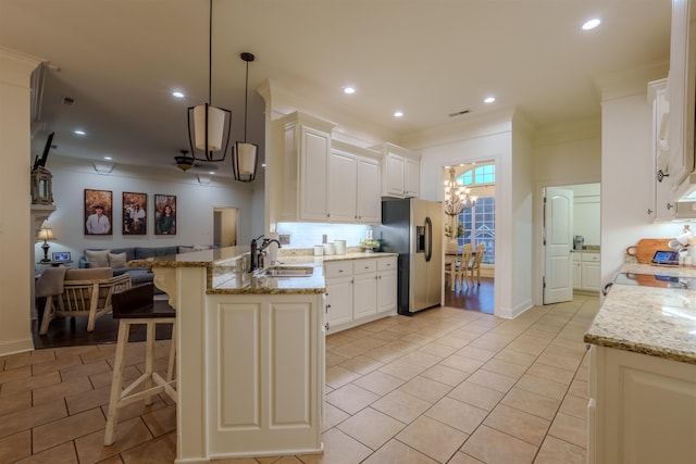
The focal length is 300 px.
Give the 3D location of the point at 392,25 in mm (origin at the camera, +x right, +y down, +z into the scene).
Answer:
(379, -1776, 2566)

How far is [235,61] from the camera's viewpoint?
10.1 feet

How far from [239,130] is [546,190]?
5.44 meters

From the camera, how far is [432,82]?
3561 millimetres

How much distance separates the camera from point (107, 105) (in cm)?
418

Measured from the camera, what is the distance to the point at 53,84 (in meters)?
3.56

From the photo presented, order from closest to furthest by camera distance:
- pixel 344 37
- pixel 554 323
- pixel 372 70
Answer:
pixel 344 37 < pixel 372 70 < pixel 554 323

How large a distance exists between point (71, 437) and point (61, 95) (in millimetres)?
4171

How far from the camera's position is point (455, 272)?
21.2 feet

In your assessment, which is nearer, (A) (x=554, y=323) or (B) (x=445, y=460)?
(B) (x=445, y=460)

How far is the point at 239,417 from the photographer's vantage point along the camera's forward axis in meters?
1.64

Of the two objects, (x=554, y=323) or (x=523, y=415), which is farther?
(x=554, y=323)

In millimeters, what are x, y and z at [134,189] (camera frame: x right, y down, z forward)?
(-5403, -1072, 7551)

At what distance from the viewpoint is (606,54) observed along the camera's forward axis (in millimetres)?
2994

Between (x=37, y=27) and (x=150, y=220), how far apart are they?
5.90 m

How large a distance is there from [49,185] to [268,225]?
3039 mm

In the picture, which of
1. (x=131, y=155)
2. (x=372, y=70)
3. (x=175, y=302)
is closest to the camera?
(x=175, y=302)

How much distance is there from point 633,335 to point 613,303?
0.61 metres

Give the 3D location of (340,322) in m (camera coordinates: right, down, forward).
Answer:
(-0.09, 1.11, 3.67)

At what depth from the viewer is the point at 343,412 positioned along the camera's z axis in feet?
6.80

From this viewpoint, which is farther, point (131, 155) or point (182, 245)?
point (182, 245)

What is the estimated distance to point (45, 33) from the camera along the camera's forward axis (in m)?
2.66

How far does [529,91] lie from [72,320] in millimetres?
6744
